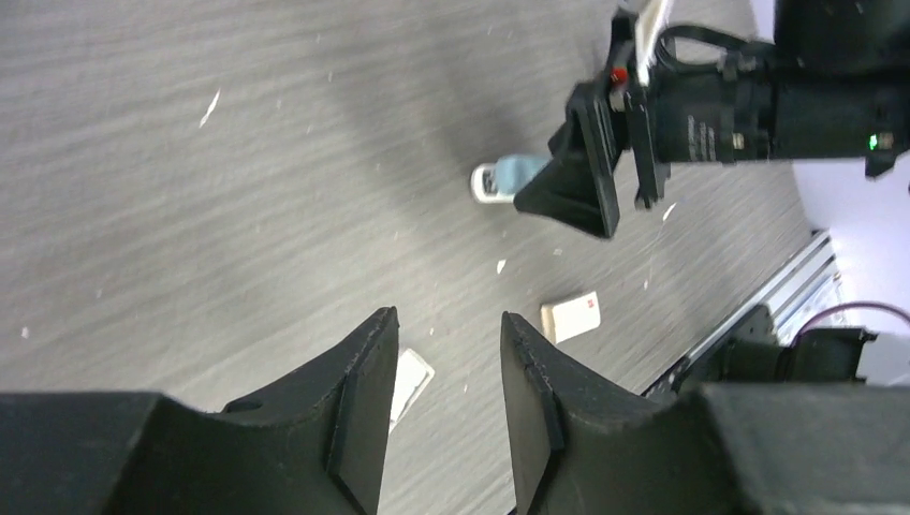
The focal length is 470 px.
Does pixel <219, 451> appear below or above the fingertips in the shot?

below

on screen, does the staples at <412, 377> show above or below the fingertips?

below

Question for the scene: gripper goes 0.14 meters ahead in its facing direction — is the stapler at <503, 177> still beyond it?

yes

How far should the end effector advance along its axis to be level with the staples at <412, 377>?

0.073 meters

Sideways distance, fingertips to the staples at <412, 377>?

0.029 meters to the left

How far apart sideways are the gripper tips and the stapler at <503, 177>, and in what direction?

0.041 meters to the right

